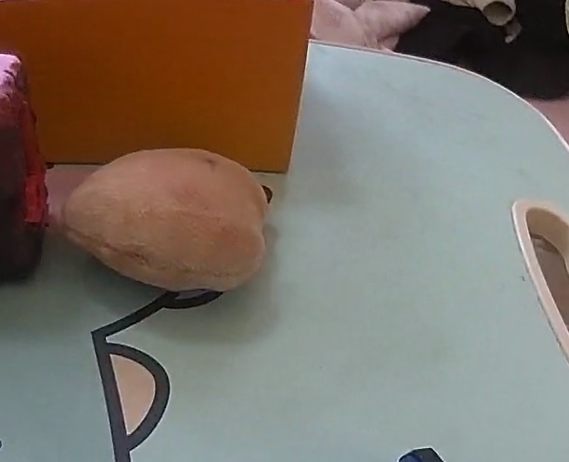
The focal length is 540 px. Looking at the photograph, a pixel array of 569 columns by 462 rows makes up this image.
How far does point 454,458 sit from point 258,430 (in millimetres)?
51

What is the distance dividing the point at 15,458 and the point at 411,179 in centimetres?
17.4

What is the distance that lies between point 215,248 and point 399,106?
0.17m

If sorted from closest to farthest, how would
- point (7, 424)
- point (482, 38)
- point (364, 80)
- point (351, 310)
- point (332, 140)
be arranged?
1. point (7, 424)
2. point (351, 310)
3. point (332, 140)
4. point (364, 80)
5. point (482, 38)

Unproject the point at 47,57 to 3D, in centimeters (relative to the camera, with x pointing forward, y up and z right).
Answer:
(15.2, 5.7, -7.1)

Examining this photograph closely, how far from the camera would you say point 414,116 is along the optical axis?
26.0 cm

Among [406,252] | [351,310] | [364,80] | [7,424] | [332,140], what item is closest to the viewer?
[7,424]

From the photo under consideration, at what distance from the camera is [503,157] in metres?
0.25

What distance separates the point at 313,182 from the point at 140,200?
0.280ft

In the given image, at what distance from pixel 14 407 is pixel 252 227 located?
0.07 meters

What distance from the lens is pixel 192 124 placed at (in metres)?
0.18

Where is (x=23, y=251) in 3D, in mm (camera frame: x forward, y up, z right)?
(132, -5, -70)

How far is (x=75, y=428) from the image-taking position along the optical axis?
11.1 cm

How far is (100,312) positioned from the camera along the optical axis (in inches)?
5.44

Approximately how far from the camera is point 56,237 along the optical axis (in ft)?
0.52

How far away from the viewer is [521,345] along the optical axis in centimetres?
15.6

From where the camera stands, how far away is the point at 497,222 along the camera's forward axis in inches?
8.00

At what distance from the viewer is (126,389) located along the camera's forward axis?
0.400 feet

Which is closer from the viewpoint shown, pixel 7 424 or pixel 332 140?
pixel 7 424

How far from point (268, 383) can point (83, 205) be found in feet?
0.21

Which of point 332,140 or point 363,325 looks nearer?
point 363,325

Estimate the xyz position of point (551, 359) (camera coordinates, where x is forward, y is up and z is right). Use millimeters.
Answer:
(153, -37, 87)

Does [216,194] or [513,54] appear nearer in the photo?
[216,194]
